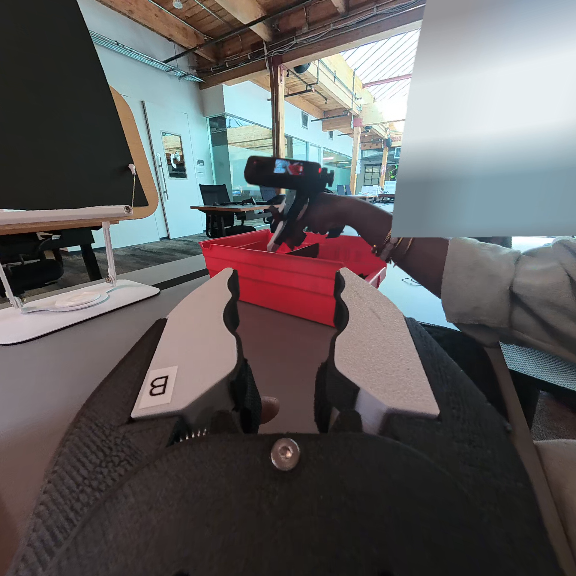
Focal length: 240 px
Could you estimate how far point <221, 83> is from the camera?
Approximately 475.1 cm.
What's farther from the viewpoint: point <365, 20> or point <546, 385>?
Point <365, 20>.
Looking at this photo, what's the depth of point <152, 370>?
Approximately 7.1 cm.
